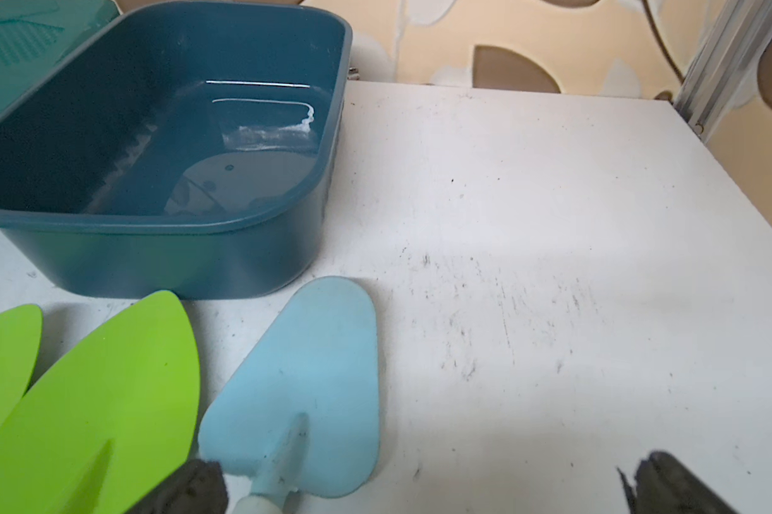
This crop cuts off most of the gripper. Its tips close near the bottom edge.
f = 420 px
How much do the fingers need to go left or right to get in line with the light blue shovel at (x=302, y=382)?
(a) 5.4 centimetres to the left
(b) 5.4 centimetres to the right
a
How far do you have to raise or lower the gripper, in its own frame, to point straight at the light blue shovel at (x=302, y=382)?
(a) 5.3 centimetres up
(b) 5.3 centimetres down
b
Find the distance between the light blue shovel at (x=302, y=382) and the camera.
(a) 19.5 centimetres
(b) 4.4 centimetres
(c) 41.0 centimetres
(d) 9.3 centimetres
a
